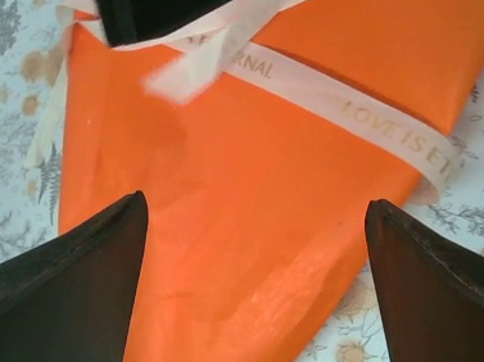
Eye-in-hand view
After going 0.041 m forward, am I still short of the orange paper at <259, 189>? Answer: yep
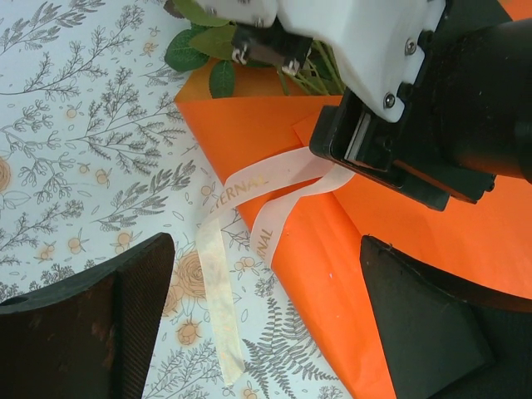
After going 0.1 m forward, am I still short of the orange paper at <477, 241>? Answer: nope
